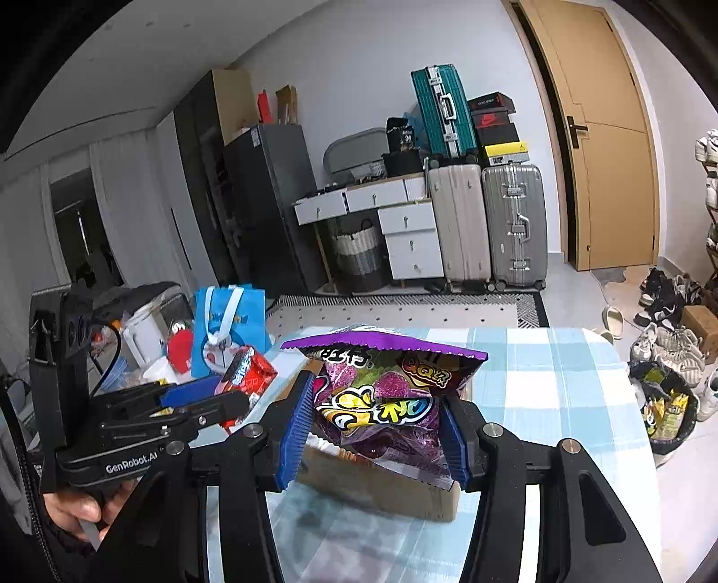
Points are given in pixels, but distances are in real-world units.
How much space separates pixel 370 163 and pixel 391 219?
73.6 centimetres

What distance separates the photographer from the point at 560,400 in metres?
0.329

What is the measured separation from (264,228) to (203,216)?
1356 mm

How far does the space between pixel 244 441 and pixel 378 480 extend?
0.187m

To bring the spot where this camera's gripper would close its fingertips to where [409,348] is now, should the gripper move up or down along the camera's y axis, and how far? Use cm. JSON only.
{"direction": "up", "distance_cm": 2.1}

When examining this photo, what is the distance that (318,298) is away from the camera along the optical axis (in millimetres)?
2620

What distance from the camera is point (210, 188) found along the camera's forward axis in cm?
283.1

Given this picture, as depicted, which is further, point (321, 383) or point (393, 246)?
point (393, 246)

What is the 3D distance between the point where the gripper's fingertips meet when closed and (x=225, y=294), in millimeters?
692

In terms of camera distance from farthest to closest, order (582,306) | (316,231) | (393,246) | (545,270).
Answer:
1. (316,231)
2. (393,246)
3. (545,270)
4. (582,306)

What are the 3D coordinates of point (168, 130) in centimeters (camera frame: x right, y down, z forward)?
(-315.9, -279.2, 267.8)

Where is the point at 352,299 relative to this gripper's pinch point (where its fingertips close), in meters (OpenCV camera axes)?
(-0.173, -0.133, 2.310)

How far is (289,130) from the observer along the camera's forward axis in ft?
8.019

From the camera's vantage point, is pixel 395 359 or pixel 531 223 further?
pixel 531 223

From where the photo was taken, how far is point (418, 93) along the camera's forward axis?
1.641 meters

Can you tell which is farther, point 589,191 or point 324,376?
point 589,191

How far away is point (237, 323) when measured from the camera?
67.8 centimetres

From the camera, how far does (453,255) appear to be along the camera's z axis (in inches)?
80.78

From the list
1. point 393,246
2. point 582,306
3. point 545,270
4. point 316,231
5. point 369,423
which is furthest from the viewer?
point 316,231

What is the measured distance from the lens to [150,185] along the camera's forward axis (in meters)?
2.963

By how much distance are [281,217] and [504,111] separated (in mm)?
2213

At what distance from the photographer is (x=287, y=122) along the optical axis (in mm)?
2531

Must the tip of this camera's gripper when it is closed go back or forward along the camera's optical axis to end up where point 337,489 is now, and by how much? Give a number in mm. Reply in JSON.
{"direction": "forward", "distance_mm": 142}

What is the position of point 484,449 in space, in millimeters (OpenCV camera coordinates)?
(35, 43, 74)

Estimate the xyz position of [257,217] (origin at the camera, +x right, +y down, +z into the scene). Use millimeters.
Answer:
(-1188, -970, 2580)

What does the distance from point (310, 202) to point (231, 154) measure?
124.9 cm

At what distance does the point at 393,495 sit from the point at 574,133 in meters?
2.945
